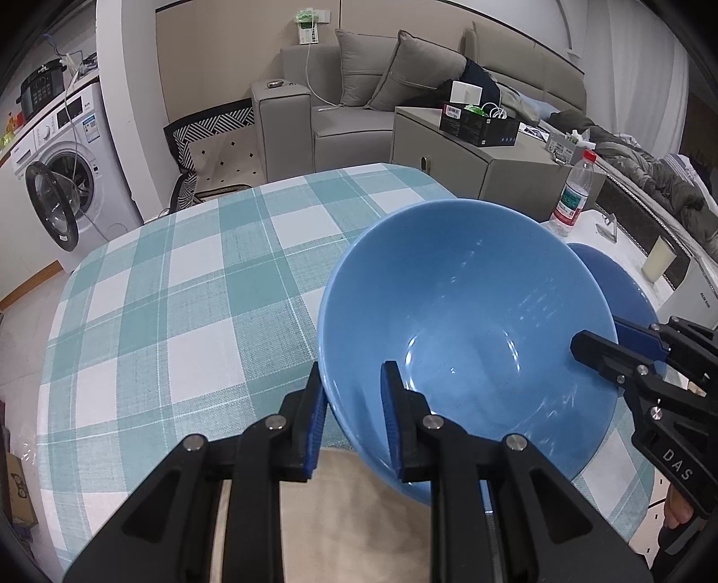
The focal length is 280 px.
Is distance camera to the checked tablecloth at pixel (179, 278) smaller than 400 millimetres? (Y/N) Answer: Y
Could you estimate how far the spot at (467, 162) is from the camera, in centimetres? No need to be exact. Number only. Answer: 52
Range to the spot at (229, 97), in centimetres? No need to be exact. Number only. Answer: 113
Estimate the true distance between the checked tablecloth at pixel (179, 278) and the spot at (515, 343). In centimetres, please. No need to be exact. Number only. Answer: 35
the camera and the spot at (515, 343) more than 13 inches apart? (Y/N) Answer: N
